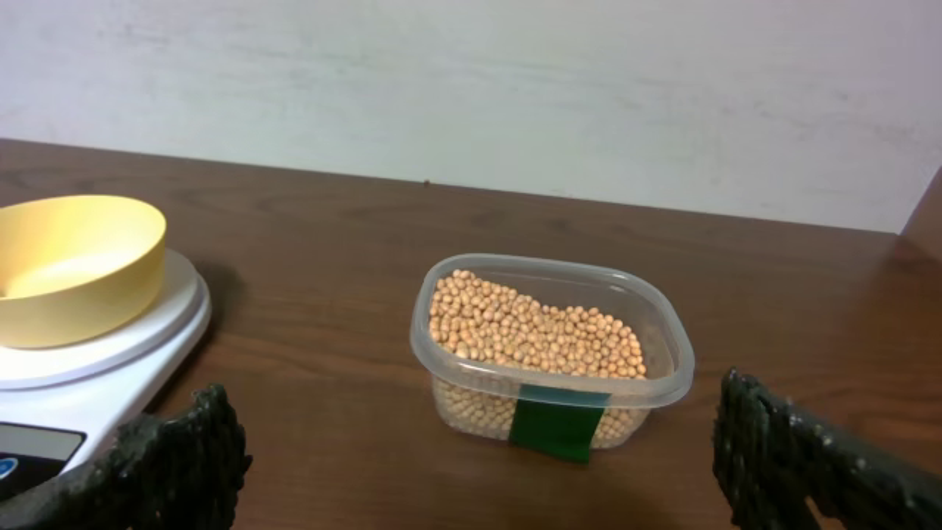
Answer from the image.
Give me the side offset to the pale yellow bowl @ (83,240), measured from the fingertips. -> left: 26.4 cm
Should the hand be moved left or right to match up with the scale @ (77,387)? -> left
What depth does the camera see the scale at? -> approx. 26.5 cm
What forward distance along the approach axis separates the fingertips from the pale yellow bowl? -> approx. 22.7 cm
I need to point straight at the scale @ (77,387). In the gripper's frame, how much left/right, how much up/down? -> left: 21.9 cm; down: 10.3 cm
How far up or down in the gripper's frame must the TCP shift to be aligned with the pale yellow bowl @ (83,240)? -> down: 5.0 cm
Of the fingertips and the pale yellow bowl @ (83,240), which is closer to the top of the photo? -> the pale yellow bowl @ (83,240)
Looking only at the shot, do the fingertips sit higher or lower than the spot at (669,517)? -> higher
